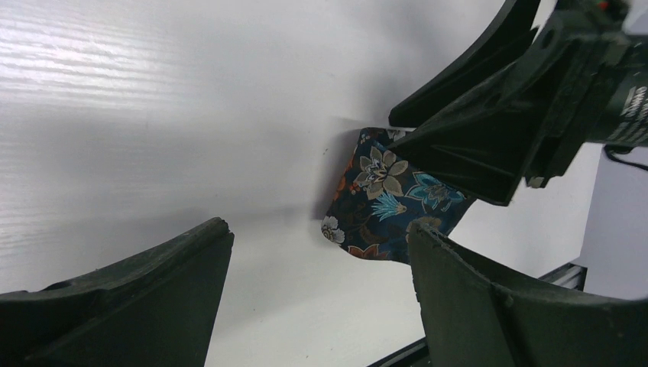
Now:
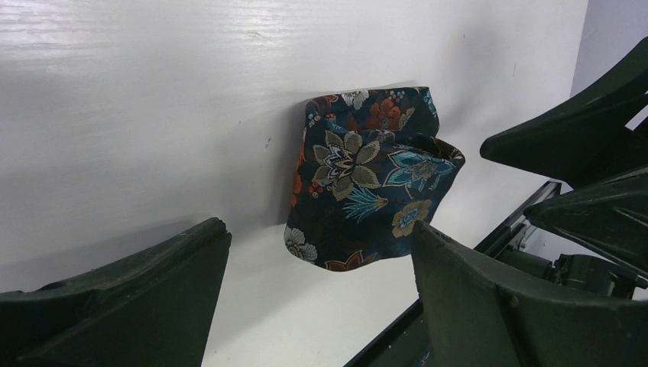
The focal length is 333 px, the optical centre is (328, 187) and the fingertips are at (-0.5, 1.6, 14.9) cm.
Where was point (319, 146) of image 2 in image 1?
[364, 157]
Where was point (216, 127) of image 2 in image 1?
[283, 133]
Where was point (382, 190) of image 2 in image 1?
[403, 199]
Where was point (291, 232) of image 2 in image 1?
[328, 219]
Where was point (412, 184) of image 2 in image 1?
[427, 201]
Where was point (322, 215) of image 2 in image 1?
[355, 208]
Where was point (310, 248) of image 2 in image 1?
[340, 232]
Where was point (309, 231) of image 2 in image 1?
[342, 219]
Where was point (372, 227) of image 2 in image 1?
[390, 227]
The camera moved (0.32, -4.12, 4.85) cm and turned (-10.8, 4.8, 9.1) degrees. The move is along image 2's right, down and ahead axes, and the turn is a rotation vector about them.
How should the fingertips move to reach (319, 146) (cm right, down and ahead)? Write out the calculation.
In image 1: (364, 157)
Lens distortion: small
Corrected for the turn = (364, 157) rotated by (10.8, -4.8, -9.1) degrees = (326, 89)
Disparity in y = 89 − 146 = -57 px
Pixels from centre = 89 − 187 = -98 px
Depth = (focal length × move down − pixels from centre × move ahead) ÷ disparity = (333 × (-4.12) − (-98) × 4.85) ÷ (-57) = (-1371.96 − (-475.3)) ÷ (-57) = -896.66 ÷ (-57) = 15.7 cm
Right of the camera = (x − centre x) × depth ÷ focal length = (319 − 328) × 15.7 ÷ 333 = -0.4 cm
Down from the camera = (y − centre y) × depth ÷ focal length = (146 − 187) × 15.7 ÷ 333 = -1.9 cm
From the fingertips = (right, down, depth) − fingertips = (-0.4, -1.9, 15.7) − (-0.5, 1.6, 14.9) = (0.1, -3.5, 0.8) cm
If I closed now, would that point be between the fingertips? no
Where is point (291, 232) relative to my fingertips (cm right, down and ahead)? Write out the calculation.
In image 1: (328, 219)
Lens distortion: small
Corrected for the turn = (328, 219) rotated by (10.8, -4.8, -9.1) degrees = (300, 158)
Disparity in y = 158 − 232 = -74 px
Pixels from centre = 158 − 187 = -29 px
Depth = (focal length × move down − pixels from centre × move ahead) ÷ disparity = (333 × (-4.12) − (-29) × 4.85) ÷ (-74) = (-1371.96 − (-140.65)) ÷ (-74) = -1231.31 ÷ (-74) = 16.6 cm
Right of the camera = (x − centre x) × depth ÷ focal length = (291 − 328) × 16.6 ÷ 333 = -1.8 cm
Down from the camera = (y − centre y) × depth ÷ focal length = (232 − 187) × 16.6 ÷ 333 = 2.2 cm
From the fingertips = (right, down, depth) − fingertips = (-1.8, 2.2, 16.6) − (-0.5, 1.6, 14.9) = (-1.3, 0.6, 1.7) cm
If I closed now, would that point be between the fingertips? maybe
